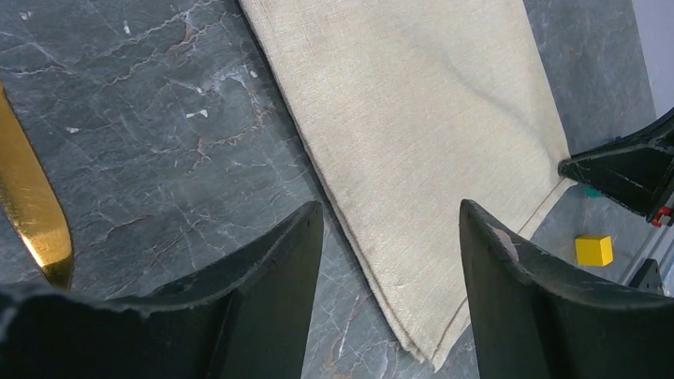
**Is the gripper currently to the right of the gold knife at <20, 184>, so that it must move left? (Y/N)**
Y.

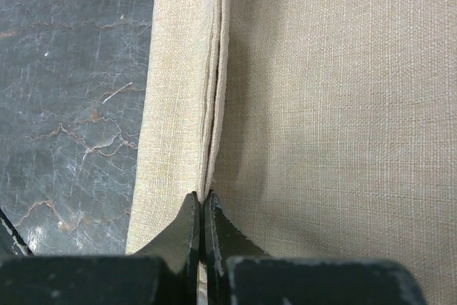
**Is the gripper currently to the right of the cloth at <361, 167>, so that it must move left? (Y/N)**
N.

